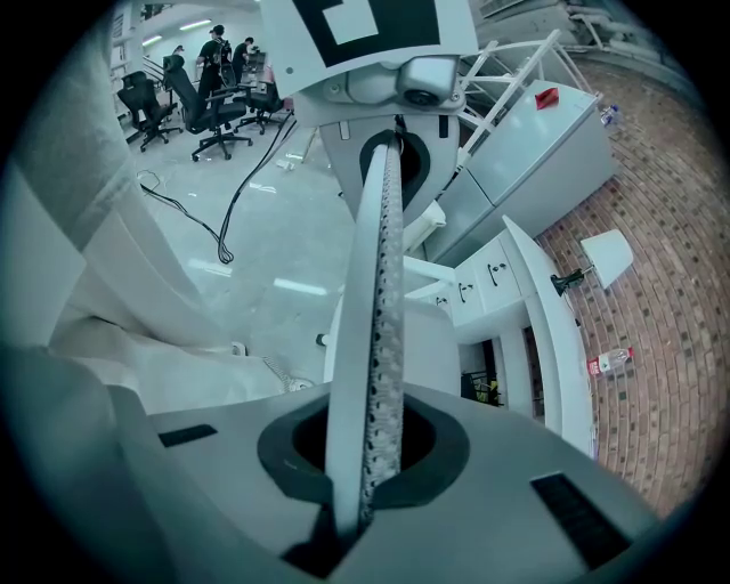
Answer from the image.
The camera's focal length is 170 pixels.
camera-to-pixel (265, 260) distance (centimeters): 89.1
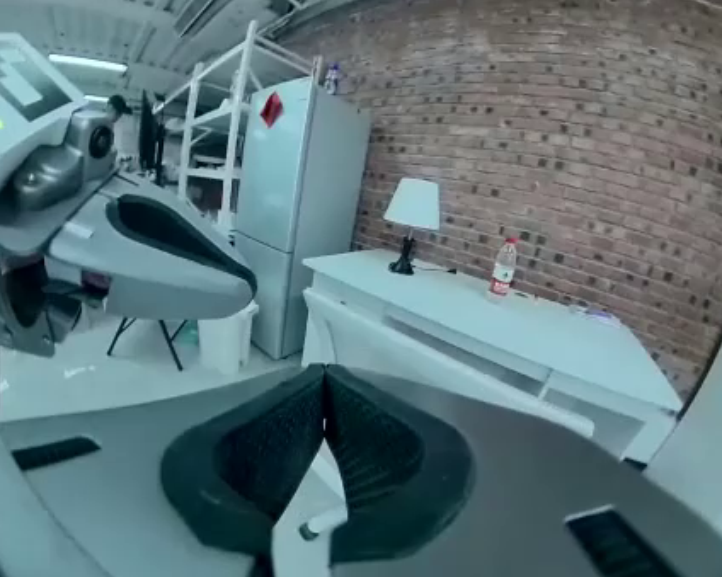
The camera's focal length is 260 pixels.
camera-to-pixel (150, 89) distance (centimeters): 316.7
